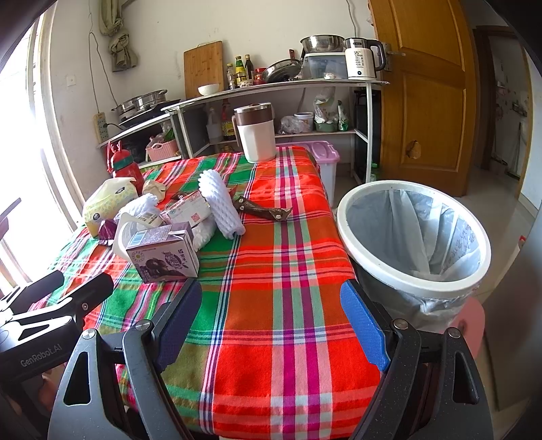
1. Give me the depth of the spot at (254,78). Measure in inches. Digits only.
43
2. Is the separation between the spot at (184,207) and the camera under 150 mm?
no
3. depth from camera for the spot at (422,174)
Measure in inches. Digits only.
42
